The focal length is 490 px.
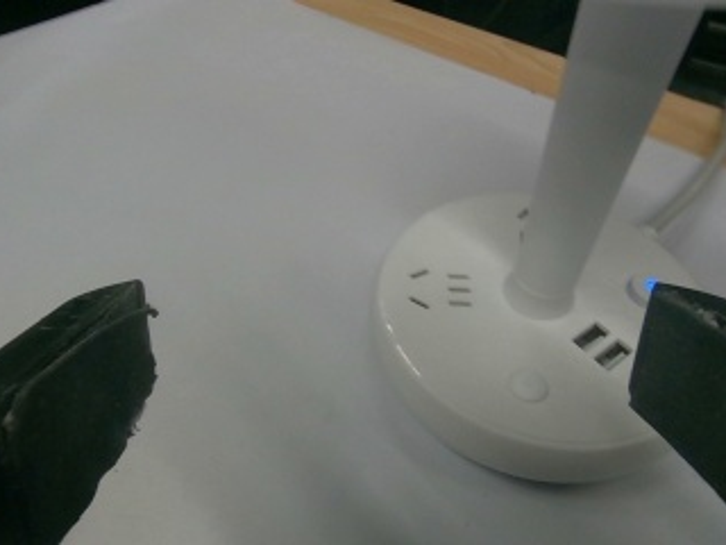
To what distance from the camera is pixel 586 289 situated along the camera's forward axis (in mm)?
182

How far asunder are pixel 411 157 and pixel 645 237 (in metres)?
0.13

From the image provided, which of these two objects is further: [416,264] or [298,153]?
[298,153]

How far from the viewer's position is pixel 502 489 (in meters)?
0.16

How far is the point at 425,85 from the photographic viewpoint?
34.1 cm

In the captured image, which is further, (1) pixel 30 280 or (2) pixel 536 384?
(1) pixel 30 280

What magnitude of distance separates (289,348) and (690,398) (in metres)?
0.15

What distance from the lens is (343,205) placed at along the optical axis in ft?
0.85

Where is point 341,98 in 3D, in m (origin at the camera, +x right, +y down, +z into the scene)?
(-0.015, -0.117, 0.332)

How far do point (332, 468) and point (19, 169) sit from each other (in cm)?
26.5

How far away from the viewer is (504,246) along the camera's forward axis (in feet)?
0.64

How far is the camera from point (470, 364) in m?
0.16

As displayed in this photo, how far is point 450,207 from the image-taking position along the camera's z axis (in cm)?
21.3

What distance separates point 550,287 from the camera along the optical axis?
167 mm

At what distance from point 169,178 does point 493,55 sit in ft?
0.88

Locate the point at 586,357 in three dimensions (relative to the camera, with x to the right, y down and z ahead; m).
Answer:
(0.073, 0.028, 0.164)

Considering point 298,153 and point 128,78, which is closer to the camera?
point 298,153
